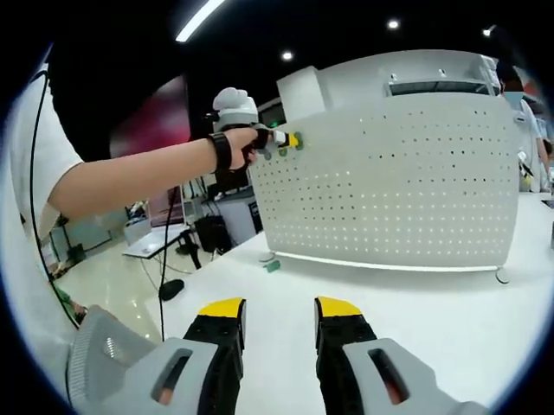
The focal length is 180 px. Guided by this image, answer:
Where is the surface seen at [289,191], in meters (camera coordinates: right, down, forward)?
(0.025, -0.057, 0.473)

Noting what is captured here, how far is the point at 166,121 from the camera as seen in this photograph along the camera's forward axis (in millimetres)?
560

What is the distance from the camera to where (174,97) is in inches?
20.83

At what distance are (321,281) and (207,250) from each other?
9.020 ft

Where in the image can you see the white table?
(433, 311)

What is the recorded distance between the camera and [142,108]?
55.2 cm

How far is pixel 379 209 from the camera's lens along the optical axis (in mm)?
343

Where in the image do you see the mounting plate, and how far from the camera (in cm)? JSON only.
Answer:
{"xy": [398, 181], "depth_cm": 30.0}

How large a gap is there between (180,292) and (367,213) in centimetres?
54.3

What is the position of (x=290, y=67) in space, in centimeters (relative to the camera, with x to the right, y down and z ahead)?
(18.4, -261.9, 248.5)

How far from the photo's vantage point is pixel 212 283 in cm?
48.1

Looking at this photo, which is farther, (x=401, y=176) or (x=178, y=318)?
(x=178, y=318)

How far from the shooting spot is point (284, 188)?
48.1 centimetres

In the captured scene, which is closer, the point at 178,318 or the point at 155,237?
the point at 178,318

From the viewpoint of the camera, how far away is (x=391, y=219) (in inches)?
13.08

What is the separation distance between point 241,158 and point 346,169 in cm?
21.7

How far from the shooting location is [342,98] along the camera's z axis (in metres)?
2.297

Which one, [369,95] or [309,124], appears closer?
[309,124]

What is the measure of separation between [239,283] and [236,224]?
2156mm
